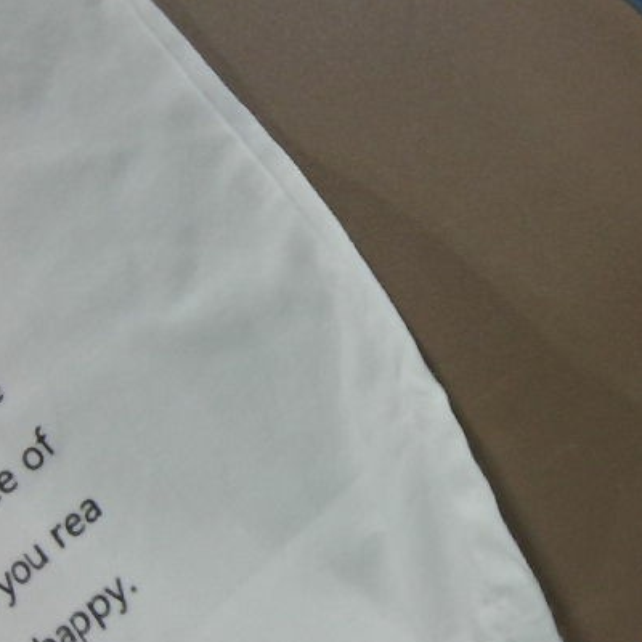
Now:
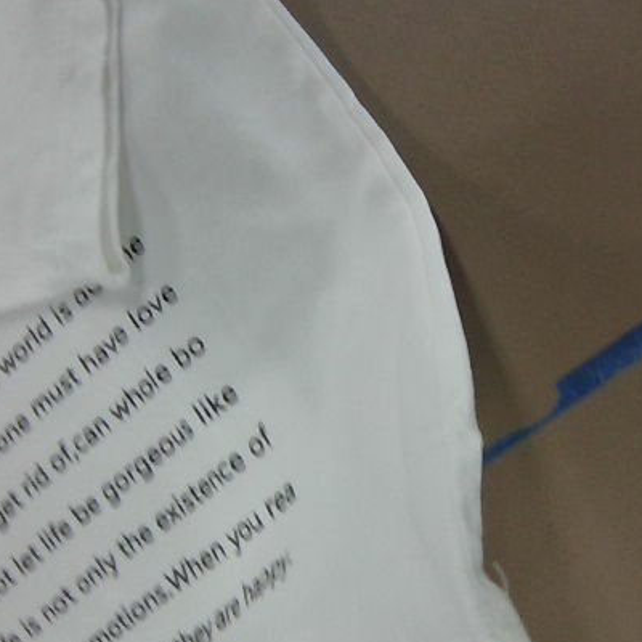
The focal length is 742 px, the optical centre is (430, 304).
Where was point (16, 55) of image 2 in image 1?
out of view
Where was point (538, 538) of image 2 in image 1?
out of view
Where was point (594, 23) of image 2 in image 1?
[626, 200]
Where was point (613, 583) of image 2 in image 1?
out of view
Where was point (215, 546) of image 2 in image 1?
out of view
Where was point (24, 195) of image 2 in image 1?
out of view
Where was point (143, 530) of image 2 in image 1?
out of view
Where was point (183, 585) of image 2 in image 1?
out of view
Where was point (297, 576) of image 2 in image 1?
out of view
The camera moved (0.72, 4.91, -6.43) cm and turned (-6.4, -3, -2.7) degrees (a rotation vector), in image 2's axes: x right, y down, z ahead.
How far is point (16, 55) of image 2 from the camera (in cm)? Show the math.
In image 1: out of view, so can't triangulate
Estimated depth ~ 29.2 cm
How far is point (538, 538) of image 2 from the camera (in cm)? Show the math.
In image 1: out of view, so can't triangulate
Estimated depth ~ 26.7 cm
